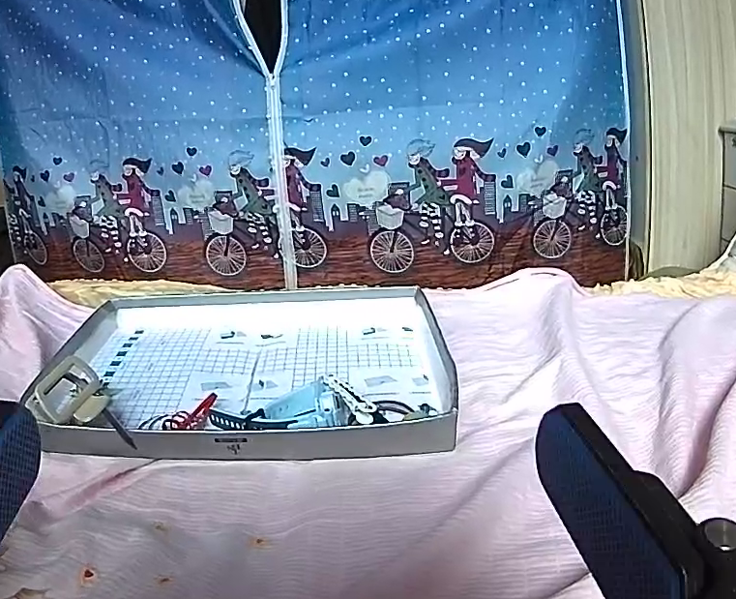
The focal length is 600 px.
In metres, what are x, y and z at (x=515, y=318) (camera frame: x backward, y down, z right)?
(-0.624, 0.022, 0.157)

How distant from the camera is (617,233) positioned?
1293 mm

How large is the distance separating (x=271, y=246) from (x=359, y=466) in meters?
0.926

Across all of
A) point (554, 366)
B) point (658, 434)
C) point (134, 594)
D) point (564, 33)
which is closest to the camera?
point (134, 594)

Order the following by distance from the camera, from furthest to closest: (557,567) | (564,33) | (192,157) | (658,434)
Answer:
1. (192,157)
2. (564,33)
3. (658,434)
4. (557,567)

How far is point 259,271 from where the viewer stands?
131.1 cm

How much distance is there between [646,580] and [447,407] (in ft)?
1.295

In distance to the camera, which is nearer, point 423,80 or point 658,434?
point 658,434

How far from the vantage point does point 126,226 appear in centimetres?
129.2

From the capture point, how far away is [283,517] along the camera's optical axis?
1.181 feet

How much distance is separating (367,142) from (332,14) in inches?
11.39

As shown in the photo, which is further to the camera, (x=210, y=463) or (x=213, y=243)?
(x=213, y=243)

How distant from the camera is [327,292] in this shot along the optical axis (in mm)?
640

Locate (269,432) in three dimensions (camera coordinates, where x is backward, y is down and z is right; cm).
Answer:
(-40.8, 9.4, -6.7)

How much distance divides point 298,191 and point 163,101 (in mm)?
360

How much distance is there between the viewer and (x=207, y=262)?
130.9 cm

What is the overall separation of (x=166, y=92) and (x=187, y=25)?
15.6 cm

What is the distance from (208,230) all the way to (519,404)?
0.973 metres

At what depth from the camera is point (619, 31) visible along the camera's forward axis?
1.139 m

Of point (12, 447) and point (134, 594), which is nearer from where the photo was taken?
point (12, 447)

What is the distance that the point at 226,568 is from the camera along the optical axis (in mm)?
302

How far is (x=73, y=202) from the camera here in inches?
50.53

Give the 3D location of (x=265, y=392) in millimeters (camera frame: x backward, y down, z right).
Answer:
(-509, 82, -88)
